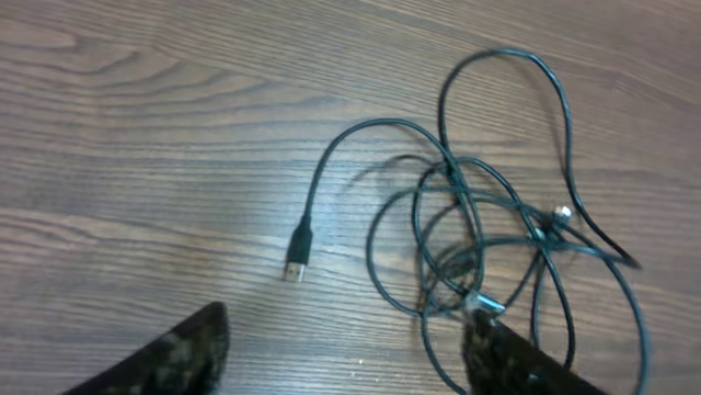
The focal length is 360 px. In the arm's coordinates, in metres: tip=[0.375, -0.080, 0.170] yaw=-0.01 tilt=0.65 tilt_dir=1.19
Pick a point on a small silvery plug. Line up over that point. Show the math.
Small silvery plug: pixel (295, 266)
Spot straight below the gripper: (285, 276)
Gap right in the image ≈ 0.007 m
Gap up in the image ≈ 0.008 m
Image right, in the arm's axes = (cos(yaw), sin(yaw)) = (cos(-0.01), sin(-0.01)) = (1.000, -0.010)
Image up, in the arm's axes = (-sin(yaw), cos(yaw)) = (0.010, 1.000)
Move = gap right * image right + gap up * image up = 0.007 * (1.000, -0.010) + 0.008 * (0.010, 1.000) = (0.007, 0.008) m
Goal = tip + move = (0.375, -0.080) + (0.007, 0.008) = (0.382, -0.072) m
Length of the move = sqrt(0.007^2 + 0.008^2) = 0.011 m
Already lined up (within 0.02 m)? 0.011 < 0.02, so yes
